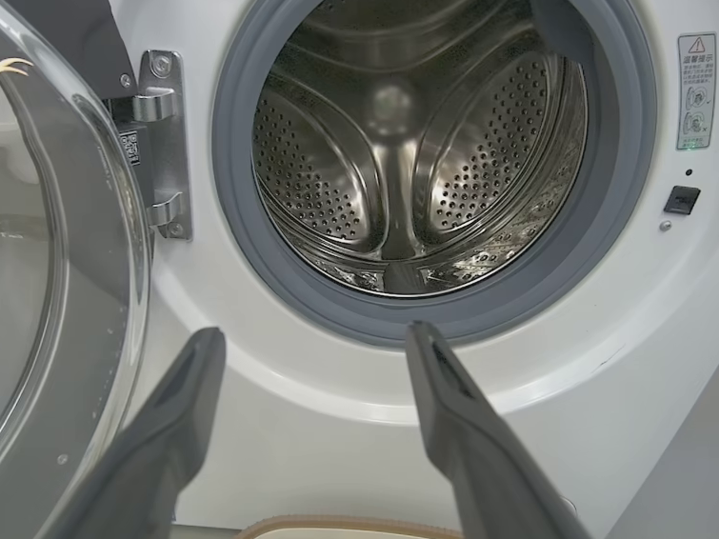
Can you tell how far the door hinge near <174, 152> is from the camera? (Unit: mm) The door hinge near <174, 152> appears at a camera distance of 321 mm.
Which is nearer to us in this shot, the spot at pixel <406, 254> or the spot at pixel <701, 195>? Depth-wise, of the spot at pixel <406, 254> and the spot at pixel <701, 195>, the nearer is the spot at pixel <701, 195>.
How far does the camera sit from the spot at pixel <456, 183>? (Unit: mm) The photo places the spot at pixel <456, 183> at a depth of 672 mm.
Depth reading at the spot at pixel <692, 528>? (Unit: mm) Relative to the camera, the spot at pixel <692, 528> sits at a depth of 638 mm.
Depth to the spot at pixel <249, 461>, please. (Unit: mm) The camera depth at the spot at pixel <249, 461> is 471 mm.
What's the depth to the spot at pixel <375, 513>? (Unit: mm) The spot at pixel <375, 513> is at a depth of 519 mm.
